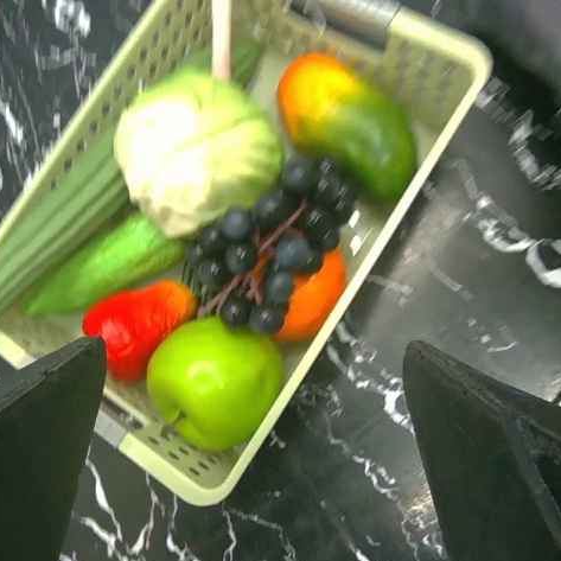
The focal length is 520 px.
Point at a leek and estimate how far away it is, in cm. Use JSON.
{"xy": [21, 254], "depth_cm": 30.6}
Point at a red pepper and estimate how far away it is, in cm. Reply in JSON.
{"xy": [135, 322], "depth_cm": 32.5}
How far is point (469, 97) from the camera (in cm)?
27.9
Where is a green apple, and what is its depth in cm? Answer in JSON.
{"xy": [211, 380], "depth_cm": 28.0}
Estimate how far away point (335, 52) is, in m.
0.347
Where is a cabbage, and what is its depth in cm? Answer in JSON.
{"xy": [195, 147], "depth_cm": 26.3}
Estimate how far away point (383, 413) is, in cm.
33.7
